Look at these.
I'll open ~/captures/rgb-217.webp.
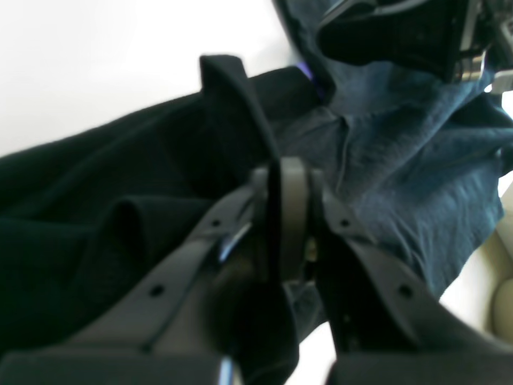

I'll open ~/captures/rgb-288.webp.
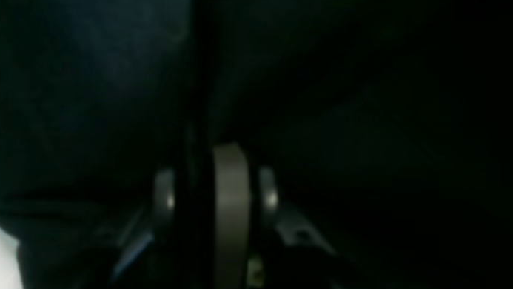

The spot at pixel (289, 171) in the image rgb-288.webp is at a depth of 11.7 centimeters.
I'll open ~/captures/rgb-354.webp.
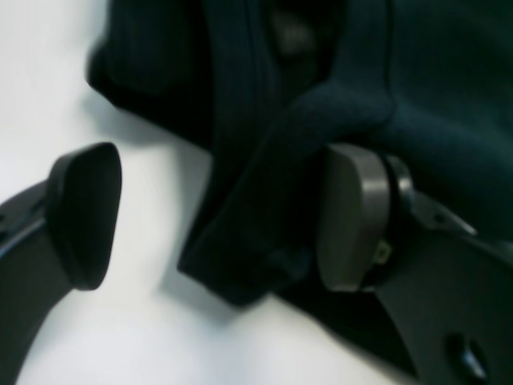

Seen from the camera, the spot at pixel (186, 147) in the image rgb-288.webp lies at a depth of 10.8 centimeters.
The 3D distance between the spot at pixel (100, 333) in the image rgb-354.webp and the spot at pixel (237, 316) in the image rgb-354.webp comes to 6.3 centimeters.
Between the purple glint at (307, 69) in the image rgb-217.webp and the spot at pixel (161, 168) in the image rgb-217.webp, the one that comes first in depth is the spot at pixel (161, 168) in the image rgb-217.webp.
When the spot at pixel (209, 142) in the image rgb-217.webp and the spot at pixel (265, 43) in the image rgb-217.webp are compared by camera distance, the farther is the spot at pixel (265, 43) in the image rgb-217.webp.
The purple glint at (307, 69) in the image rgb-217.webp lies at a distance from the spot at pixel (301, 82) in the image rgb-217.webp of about 2.2 centimeters.
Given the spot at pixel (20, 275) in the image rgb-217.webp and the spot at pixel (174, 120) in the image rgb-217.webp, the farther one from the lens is the spot at pixel (174, 120) in the image rgb-217.webp.
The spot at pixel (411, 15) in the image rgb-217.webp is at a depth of 16.2 centimeters.
